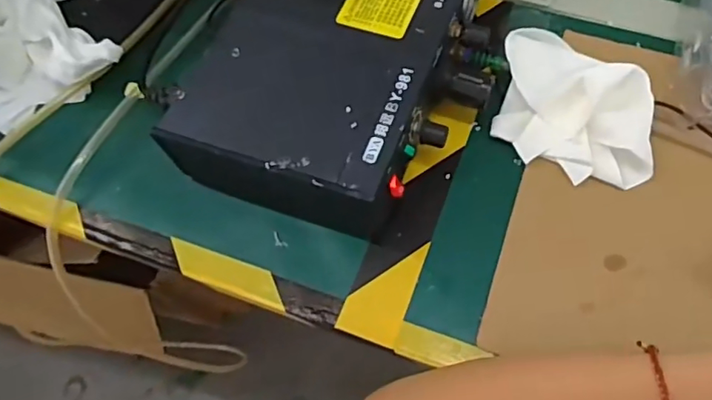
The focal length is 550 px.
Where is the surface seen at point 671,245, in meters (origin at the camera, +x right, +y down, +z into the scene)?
(0.209, 0.030, 0.348)

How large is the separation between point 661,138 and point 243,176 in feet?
0.949

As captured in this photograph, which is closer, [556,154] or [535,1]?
[556,154]

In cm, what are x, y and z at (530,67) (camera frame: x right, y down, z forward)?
(12.8, -9.7, 38.9)

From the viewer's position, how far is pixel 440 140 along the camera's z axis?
367 millimetres

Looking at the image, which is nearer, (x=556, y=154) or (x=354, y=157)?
(x=354, y=157)

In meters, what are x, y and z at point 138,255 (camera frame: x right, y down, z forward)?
(-0.149, 0.038, 0.401)

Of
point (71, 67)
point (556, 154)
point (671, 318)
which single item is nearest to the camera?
point (671, 318)

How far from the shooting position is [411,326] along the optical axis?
0.352 m

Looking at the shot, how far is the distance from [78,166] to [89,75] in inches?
2.92

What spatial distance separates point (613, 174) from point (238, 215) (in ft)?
0.862

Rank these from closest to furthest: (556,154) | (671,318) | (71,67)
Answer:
(671,318) → (556,154) → (71,67)

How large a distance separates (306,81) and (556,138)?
0.178 meters

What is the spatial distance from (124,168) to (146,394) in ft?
2.616

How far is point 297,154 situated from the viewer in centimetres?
34.3

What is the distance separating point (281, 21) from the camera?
1.289 feet

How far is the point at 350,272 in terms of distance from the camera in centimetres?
37.2

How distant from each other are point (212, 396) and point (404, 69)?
905mm

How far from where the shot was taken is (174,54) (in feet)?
1.459

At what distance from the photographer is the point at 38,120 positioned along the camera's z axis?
0.445 metres

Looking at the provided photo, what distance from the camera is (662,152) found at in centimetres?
36.6

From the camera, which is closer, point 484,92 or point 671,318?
point 671,318

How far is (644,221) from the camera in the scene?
35.5 centimetres
